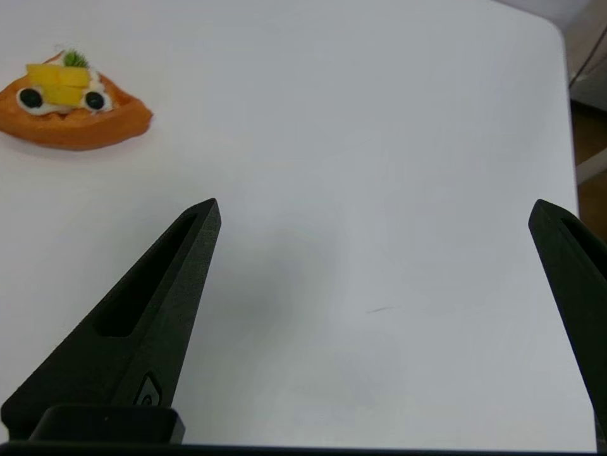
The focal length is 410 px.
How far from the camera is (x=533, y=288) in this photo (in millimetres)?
370

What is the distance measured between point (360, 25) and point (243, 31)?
14.1 cm

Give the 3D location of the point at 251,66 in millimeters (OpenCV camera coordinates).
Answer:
(-51, -164, 420)

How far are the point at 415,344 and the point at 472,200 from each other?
165mm

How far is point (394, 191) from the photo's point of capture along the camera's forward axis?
15.27 inches

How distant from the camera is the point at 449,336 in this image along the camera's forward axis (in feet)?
1.098

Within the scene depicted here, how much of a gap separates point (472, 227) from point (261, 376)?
242 millimetres

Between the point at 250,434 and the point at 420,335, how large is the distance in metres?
0.152

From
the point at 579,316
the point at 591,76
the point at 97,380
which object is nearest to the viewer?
the point at 97,380

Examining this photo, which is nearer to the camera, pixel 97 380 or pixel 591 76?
pixel 97 380

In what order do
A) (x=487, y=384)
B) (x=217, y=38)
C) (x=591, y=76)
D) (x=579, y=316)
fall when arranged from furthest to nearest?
1. (x=591, y=76)
2. (x=217, y=38)
3. (x=487, y=384)
4. (x=579, y=316)

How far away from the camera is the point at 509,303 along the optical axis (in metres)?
0.359

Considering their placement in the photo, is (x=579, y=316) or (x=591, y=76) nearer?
(x=579, y=316)

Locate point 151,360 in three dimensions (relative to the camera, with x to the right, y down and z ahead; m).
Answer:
(-0.030, 0.026, 0.083)

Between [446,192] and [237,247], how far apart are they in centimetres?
21.3

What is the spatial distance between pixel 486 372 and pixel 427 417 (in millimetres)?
67

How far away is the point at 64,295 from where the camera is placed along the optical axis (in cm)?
29.6

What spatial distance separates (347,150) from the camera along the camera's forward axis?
39.8 cm

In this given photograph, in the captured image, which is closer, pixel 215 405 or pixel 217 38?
pixel 215 405

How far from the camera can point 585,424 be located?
322 millimetres

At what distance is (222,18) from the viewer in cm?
44.0

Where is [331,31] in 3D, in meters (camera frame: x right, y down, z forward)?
(0.032, -0.225, 0.465)

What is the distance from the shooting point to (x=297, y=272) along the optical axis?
0.336m
